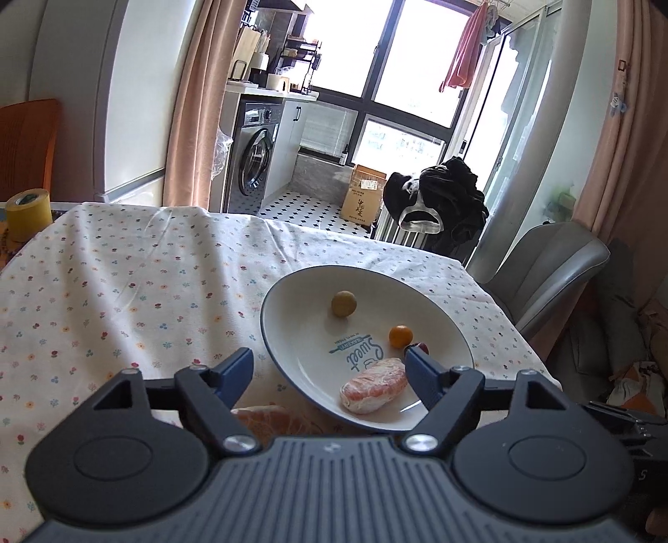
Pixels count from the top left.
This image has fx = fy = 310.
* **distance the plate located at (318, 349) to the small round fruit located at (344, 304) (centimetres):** 6
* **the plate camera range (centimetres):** 28
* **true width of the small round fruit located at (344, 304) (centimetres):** 3
